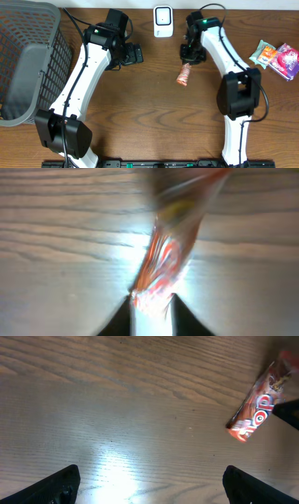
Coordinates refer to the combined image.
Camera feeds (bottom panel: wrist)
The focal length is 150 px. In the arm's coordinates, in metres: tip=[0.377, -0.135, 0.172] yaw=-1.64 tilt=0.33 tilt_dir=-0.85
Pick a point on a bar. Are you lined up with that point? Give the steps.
Bar: pixel (254, 415)
Going straight down, the gripper lands at: (126, 417)
Error right in the picture ≈ 0.258 m
Error up in the picture ≈ -0.002 m
Picture right, in the arm's axes = (cos(yaw), sin(yaw)) = (cos(-1.64), sin(-1.64)) = (-0.069, -0.998)
Picture up, in the arm's axes = (-sin(yaw), cos(yaw)) = (0.998, -0.069)
Move = error right × picture right + error up × picture up = 0.258 × (-0.069, -0.998) + (-0.002) × (0.998, -0.069) = (-0.020, -0.257) m
Target = tip + move = (0.377, -0.135) + (-0.020, -0.257) = (0.357, -0.392) m
Length of the move = √((-0.020)² + (-0.257)²) = 0.258 m
Lined up (within 0.02 m)? 0.258 ≥ 0.02, so no
